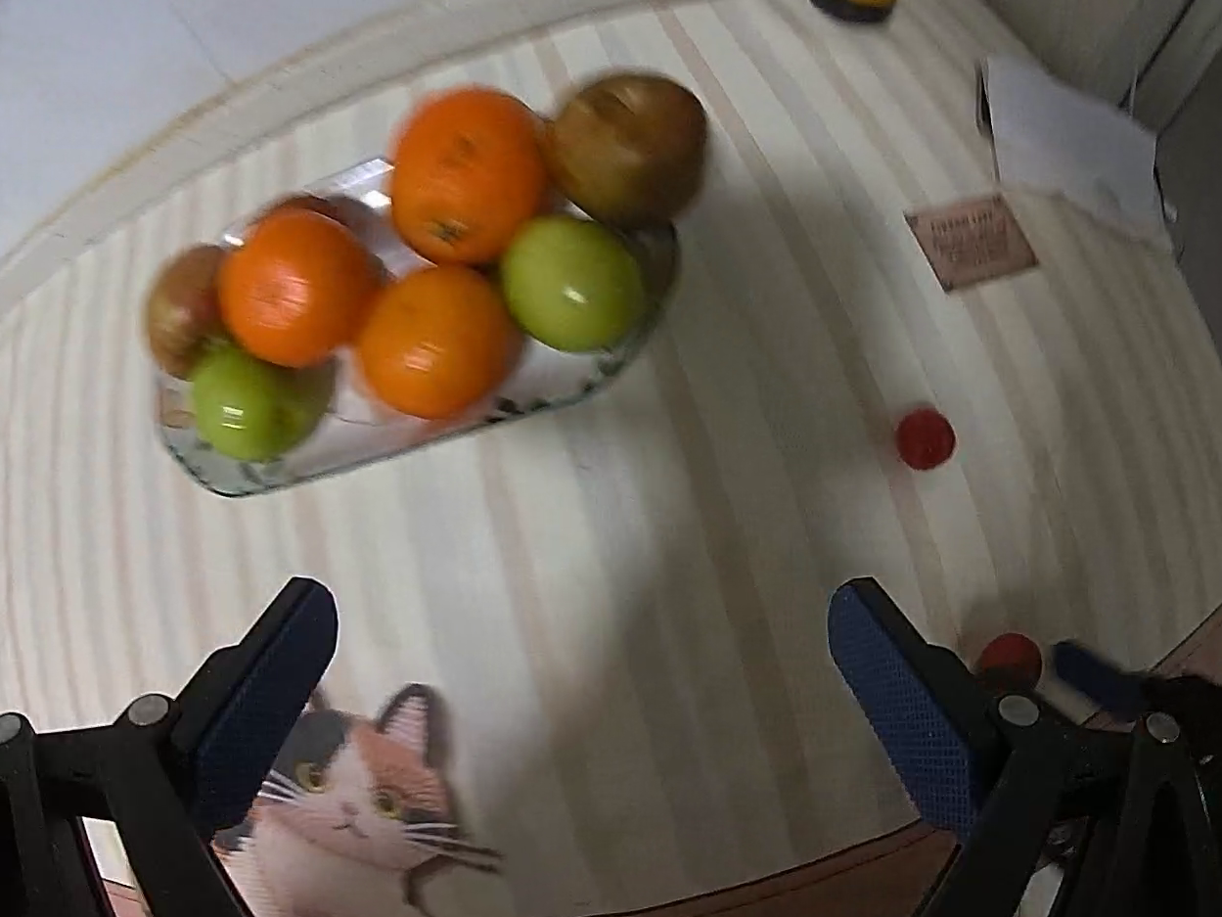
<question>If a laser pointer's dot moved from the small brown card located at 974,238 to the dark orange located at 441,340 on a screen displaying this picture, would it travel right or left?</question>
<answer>Left.</answer>
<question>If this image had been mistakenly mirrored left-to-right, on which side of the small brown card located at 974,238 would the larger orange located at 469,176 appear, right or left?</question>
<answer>Right.</answer>
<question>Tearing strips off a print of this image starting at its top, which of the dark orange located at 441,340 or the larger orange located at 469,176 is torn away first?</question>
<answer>The larger orange.</answer>
